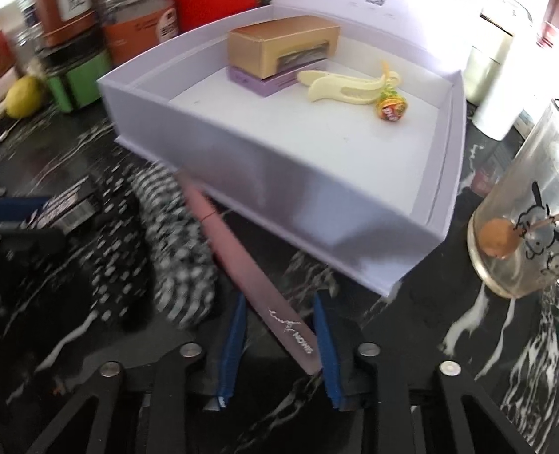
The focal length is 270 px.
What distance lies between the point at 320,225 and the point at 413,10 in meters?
0.263

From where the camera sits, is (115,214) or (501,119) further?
(501,119)

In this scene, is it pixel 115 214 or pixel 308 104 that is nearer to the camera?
pixel 115 214

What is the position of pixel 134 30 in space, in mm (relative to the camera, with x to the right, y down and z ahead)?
(-138, -187, 183)

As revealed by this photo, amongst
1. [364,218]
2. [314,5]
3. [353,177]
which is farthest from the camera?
[314,5]

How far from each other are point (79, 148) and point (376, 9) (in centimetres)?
31.5

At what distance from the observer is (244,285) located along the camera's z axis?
4.96 inches

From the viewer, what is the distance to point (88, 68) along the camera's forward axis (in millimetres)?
180

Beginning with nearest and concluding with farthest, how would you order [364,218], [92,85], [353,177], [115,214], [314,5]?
[364,218] < [115,214] < [353,177] < [92,85] < [314,5]

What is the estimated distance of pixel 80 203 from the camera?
0.424 ft

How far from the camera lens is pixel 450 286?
13.8 cm

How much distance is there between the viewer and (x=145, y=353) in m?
0.111

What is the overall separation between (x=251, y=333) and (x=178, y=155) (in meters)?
0.106

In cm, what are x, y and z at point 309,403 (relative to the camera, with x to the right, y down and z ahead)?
(1.3, 8.0, 10.5)

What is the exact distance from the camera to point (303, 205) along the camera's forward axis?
0.119m

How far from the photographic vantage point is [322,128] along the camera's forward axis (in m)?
0.195

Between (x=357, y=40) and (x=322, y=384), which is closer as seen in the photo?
(x=322, y=384)

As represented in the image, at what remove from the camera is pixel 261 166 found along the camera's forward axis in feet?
0.376

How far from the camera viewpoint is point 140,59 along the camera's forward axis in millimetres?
156

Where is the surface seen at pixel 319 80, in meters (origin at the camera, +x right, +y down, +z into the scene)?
(0.033, -0.118, 0.197)

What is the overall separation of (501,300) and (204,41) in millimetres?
311

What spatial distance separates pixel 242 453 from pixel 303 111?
0.228 m

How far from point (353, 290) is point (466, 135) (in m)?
0.218
